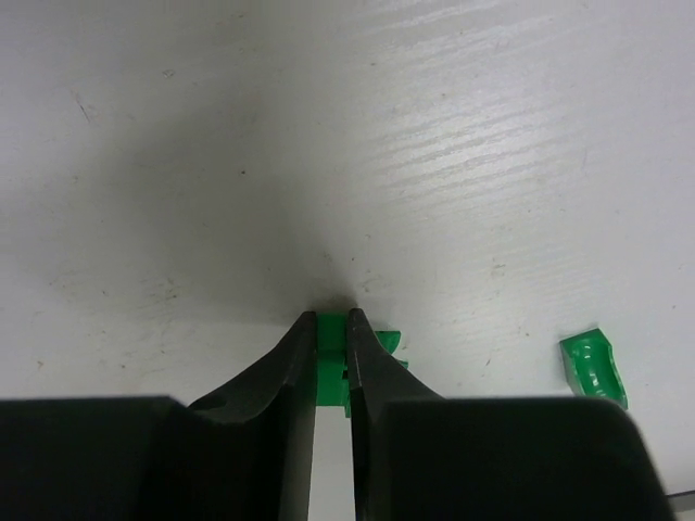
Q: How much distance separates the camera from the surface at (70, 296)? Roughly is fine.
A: The surface at (70, 296) sits about 135 millimeters away.
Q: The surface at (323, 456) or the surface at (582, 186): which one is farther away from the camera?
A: I think the surface at (323, 456).
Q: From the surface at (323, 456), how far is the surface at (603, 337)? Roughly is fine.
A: Somewhere around 137 millimeters.
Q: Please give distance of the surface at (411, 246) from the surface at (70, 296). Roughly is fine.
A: Close to 109 millimeters.
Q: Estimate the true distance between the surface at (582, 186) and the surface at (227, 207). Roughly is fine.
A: About 104 millimeters apart.
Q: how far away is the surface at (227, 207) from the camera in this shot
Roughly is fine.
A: It's 120 millimeters away.
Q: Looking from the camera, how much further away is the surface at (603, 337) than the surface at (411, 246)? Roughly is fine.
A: The surface at (603, 337) is 32 millimeters farther back.
